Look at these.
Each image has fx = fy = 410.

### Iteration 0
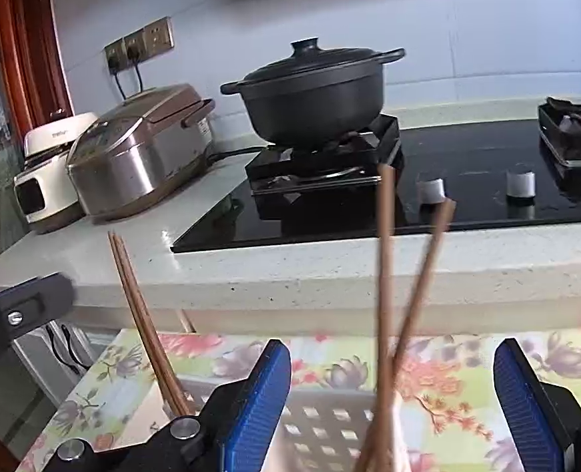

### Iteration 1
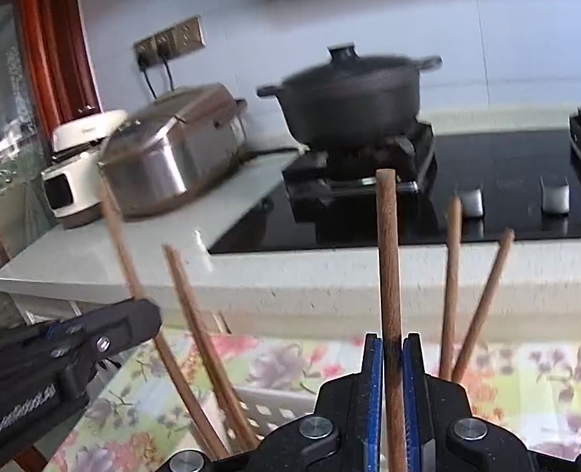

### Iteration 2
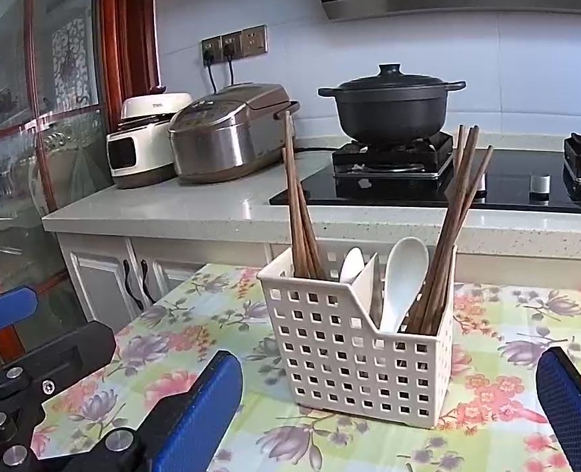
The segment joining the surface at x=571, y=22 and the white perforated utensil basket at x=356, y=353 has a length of 38.8 inches.
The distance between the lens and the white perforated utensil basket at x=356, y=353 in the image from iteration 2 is 12.6 inches.
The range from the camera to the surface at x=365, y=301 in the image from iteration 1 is 15.9 inches.
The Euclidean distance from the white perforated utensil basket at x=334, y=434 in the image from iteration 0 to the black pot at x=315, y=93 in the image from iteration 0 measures 17.9 inches.
